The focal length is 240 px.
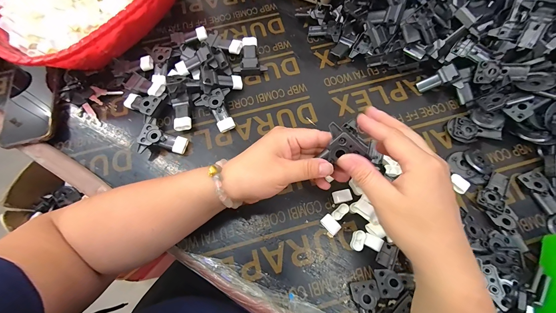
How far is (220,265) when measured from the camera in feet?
1.070

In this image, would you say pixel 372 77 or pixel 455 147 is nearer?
pixel 455 147

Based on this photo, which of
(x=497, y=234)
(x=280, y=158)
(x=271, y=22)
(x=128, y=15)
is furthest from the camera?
(x=271, y=22)

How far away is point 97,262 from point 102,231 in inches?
1.63

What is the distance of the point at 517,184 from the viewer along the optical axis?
0.351 meters

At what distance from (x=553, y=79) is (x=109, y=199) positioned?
60.3 cm

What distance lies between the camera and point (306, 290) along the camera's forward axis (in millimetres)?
314

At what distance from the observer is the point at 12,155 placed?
4.243 feet

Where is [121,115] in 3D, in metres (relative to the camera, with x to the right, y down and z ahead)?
(-0.260, -0.068, 0.404)

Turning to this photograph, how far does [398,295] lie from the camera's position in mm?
300

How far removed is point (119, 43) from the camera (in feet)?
1.333

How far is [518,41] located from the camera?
34.8 centimetres

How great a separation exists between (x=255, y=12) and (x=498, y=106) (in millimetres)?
438

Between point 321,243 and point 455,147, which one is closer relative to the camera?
point 321,243

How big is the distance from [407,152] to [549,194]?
29.9 centimetres

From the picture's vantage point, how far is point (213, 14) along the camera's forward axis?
0.476 m

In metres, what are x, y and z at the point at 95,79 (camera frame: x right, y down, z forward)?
(-0.316, -0.134, 0.420)

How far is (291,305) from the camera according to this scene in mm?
307

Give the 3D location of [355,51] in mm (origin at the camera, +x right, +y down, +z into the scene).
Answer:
(133, -182, 419)

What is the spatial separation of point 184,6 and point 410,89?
17.88 inches

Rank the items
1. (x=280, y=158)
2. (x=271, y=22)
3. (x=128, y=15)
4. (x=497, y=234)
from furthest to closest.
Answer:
(x=271, y=22)
(x=128, y=15)
(x=497, y=234)
(x=280, y=158)

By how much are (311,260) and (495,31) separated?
0.426 meters
